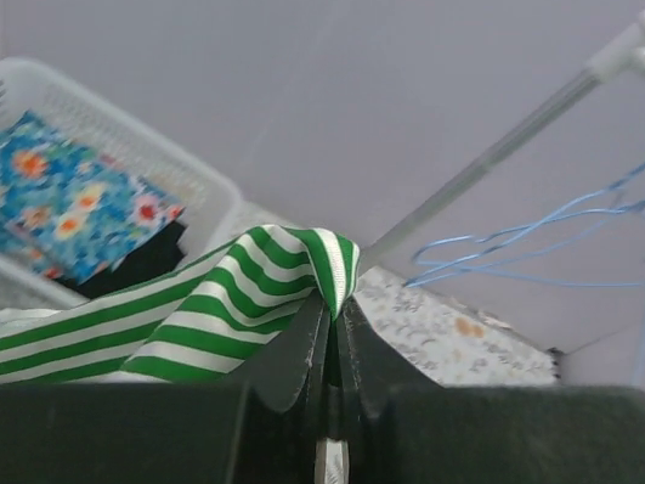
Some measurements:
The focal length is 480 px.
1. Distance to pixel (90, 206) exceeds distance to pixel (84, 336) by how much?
434 mm
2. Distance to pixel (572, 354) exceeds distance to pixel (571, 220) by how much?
264 mm
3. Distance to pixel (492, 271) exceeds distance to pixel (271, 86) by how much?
206 mm
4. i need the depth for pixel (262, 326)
153 mm
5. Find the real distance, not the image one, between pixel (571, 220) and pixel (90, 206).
722 mm
